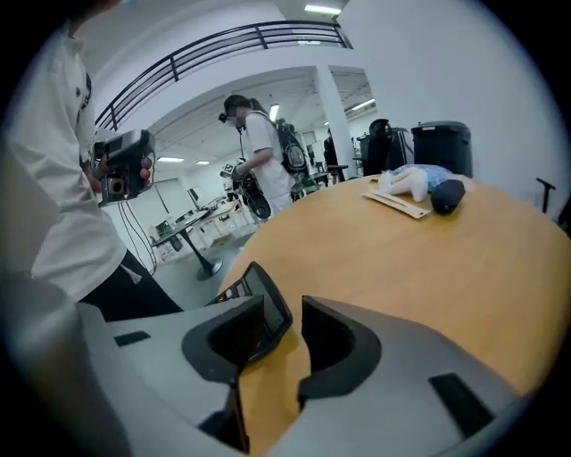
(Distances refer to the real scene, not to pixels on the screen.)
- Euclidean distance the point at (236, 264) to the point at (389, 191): 17.9 in
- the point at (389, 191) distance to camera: 12.8 in
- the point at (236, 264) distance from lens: 11.6 in
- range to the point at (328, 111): 63.0 in
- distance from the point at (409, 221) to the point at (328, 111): 90.6 in
